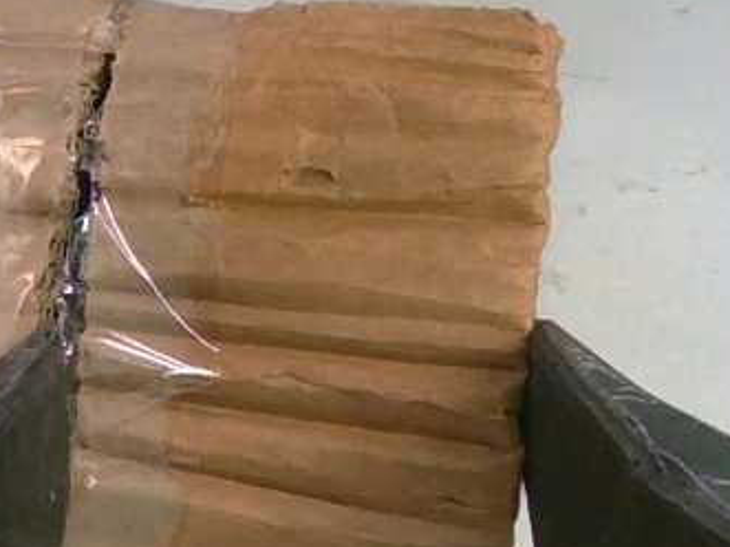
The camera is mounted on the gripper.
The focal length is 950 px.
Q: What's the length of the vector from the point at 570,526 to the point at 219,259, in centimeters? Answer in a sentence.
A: The straight-line distance between the point at 570,526 and the point at 219,259 is 6.2 cm.
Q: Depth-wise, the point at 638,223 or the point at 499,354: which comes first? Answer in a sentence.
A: Depth-wise, of the point at 638,223 and the point at 499,354, the nearer is the point at 499,354.
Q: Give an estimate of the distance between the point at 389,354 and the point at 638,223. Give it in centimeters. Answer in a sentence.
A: Taking depth into account, the point at 389,354 and the point at 638,223 are 22.3 cm apart.
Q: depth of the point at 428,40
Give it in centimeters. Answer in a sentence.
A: The point at 428,40 lies at roughly 14.4 cm from the camera.
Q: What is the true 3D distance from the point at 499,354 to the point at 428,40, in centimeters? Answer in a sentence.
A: The point at 428,40 lies at a distance from the point at 499,354 of about 4.8 cm.
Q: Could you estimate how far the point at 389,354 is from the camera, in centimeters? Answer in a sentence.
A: The depth of the point at 389,354 is 13.8 cm.
